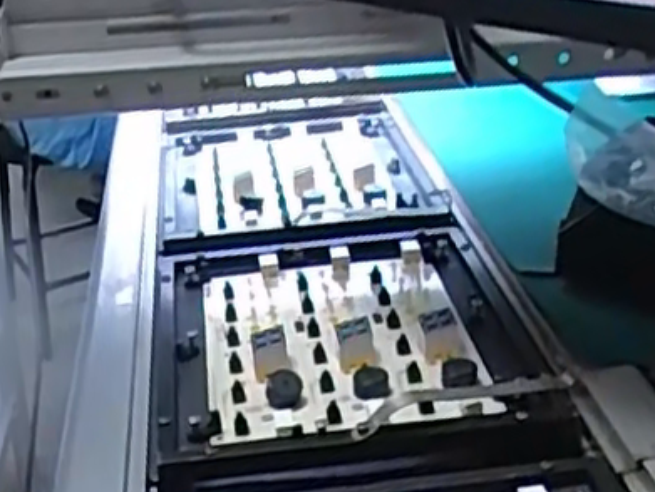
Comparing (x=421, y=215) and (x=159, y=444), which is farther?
(x=421, y=215)

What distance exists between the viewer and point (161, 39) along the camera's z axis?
823mm

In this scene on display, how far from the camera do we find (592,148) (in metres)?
0.656

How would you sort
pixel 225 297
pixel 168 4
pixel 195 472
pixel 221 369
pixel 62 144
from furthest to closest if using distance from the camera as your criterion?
pixel 62 144 > pixel 168 4 > pixel 225 297 > pixel 221 369 > pixel 195 472

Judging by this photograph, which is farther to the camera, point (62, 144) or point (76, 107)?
point (62, 144)

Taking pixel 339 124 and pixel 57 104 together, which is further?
pixel 339 124

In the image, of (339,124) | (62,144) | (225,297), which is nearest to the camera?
(225,297)

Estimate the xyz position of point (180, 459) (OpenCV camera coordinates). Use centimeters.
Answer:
(-7.9, 11.4, 55.0)

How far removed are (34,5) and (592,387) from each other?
0.517 m

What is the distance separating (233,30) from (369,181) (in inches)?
6.83

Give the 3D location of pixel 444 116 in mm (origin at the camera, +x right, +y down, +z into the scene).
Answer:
(109, -120, 992)

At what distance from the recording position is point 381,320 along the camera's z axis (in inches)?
27.19

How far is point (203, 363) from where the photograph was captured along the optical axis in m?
0.659

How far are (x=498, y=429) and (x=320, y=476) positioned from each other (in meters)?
0.101

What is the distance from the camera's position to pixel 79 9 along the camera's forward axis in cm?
81.5

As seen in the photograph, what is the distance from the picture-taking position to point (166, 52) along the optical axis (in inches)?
32.19

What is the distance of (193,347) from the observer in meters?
0.666

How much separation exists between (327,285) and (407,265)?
0.210 ft

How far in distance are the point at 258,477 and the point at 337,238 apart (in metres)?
0.312

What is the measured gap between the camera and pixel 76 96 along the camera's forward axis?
77.0 cm

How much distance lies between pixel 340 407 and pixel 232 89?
316mm

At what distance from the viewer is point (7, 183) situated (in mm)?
2142

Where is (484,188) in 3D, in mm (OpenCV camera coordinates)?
(156, -57, 1050)
